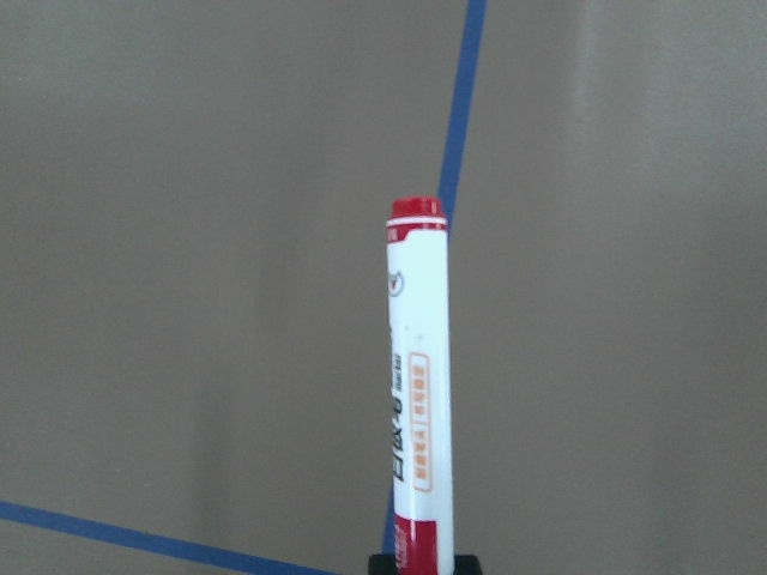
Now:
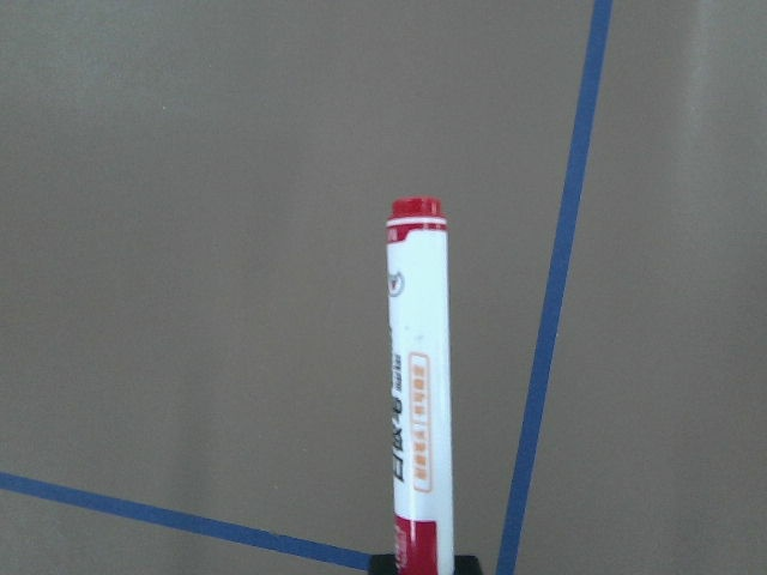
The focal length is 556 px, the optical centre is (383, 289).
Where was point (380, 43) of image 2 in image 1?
[328, 35]
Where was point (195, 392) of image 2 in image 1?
[144, 391]
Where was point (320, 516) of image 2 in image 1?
[272, 516]
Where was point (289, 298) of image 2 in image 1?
[238, 296]
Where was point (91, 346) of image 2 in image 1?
[39, 346]
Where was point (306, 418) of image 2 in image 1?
[256, 417]
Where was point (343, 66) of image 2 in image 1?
[291, 59]
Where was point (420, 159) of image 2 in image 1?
[369, 153]
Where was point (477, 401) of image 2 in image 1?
hidden
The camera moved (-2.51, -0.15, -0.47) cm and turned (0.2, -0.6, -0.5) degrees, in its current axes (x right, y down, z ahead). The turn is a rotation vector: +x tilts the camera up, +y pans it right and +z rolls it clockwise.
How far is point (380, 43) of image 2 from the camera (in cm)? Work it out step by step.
Same point in image 1: (328, 35)
Lens distortion: small
Corrected for the turn = (328, 35) rotated by (-0.2, 0.6, 0.5) degrees = (336, 37)
Parallax in x = 336 - 380 = -44 px
Pixels from centre = 336 - 383 = -47 px
Depth = (focal length × move right - pixels from centre × move ahead) / parallax = (556 × (-2.51) - (-47) × (-0.47)) / (-44) = (-1395.56 - 22.09) / (-44) = -1417.65 / (-44) = 32.2 cm
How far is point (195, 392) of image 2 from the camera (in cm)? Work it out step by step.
Same point in image 1: (144, 391)
Lens distortion: small
Corrected for the turn = (144, 391) rotated by (-0.2, 0.6, 0.5) degrees = (150, 390)
Parallax in x = 150 - 195 = -45 px
Pixels from centre = 150 - 383 = -233 px
Depth = (focal length × move right - pixels from centre × move ahead) / parallax = (556 × (-2.51) - (-233) × (-0.47)) / (-45) = (-1395.56 - 109.51) / (-45) = -1505.07 / (-45) = 33.4 cm
